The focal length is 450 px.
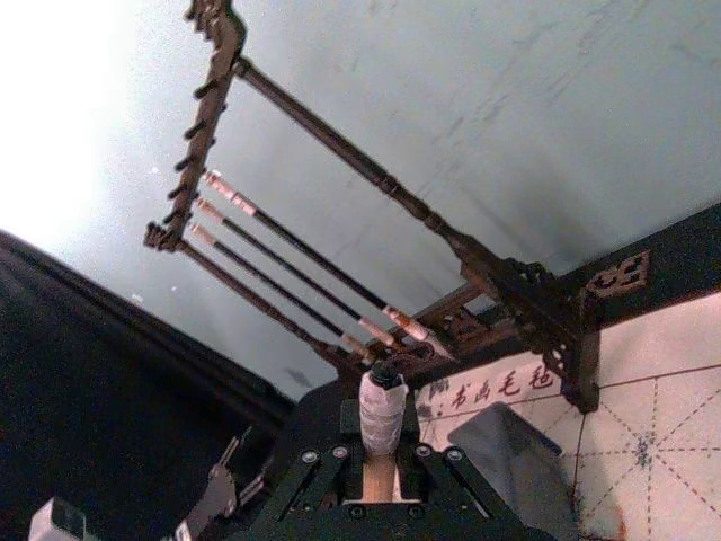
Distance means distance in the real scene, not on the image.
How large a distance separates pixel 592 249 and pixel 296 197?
0.321 m

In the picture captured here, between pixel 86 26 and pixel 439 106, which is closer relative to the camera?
pixel 439 106

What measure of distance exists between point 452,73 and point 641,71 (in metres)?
0.127

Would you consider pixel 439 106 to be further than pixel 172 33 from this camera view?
No

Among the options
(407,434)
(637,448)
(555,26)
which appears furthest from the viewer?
(555,26)

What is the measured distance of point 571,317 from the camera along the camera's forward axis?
33.2 cm

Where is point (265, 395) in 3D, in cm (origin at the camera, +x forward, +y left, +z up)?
(108.5, 22.6, -30.4)

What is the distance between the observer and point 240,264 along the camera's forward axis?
1.397 ft

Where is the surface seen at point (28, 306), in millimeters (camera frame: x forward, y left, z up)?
(977, 732, -78)

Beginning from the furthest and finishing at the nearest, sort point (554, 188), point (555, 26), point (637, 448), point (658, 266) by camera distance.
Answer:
point (554, 188) > point (658, 266) > point (555, 26) > point (637, 448)

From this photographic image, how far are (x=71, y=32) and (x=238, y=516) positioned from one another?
56.9 cm

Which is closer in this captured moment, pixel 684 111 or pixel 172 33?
pixel 684 111

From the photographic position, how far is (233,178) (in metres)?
0.550

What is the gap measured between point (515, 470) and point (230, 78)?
301 mm

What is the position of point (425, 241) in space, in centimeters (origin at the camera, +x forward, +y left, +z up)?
(49.5, -7.5, 3.2)

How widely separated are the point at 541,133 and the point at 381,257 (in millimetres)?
250

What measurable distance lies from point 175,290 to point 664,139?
84.5 centimetres

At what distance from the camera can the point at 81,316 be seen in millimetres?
1008

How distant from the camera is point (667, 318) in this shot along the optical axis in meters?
0.294

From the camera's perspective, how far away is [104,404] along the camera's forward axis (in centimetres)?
95.2

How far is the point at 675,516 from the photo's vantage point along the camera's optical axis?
218mm

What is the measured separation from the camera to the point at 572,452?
293mm

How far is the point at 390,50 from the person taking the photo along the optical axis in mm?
347
